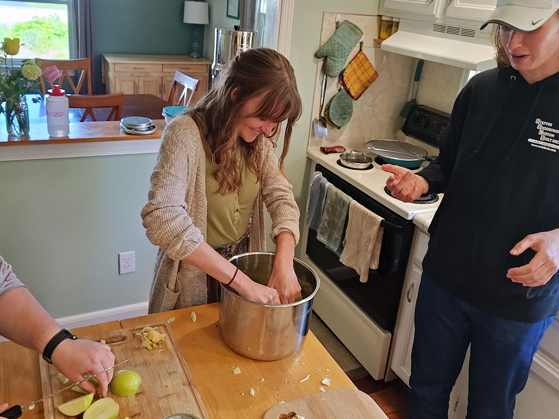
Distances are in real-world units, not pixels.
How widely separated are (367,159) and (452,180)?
991mm

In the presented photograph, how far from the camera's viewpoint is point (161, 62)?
18.6 ft

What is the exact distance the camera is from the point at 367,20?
2486mm

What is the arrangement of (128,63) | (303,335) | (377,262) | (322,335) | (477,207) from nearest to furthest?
(303,335) → (477,207) → (377,262) → (322,335) → (128,63)

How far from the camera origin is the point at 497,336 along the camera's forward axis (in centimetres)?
148

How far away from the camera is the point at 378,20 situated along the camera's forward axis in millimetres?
2513

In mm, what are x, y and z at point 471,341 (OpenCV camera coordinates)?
(582, 400, 1595)

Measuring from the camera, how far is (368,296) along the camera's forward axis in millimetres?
2333

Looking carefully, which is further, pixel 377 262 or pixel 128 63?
pixel 128 63

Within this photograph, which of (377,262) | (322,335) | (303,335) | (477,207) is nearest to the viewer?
(303,335)

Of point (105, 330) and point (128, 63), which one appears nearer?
point (105, 330)

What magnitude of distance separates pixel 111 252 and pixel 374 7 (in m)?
1.73

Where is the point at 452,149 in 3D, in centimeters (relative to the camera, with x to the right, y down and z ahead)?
(55, -19, 166)

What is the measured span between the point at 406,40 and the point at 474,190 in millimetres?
1138

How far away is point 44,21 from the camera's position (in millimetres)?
5590

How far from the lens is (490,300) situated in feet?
4.79

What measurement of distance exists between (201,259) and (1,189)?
4.19 ft

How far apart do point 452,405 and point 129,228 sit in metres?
1.57

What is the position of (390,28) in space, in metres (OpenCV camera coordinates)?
(0.54, -0.89, 2.53)

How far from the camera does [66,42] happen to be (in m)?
5.74

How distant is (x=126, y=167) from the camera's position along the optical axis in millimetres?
2298

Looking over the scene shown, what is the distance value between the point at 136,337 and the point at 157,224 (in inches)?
10.4
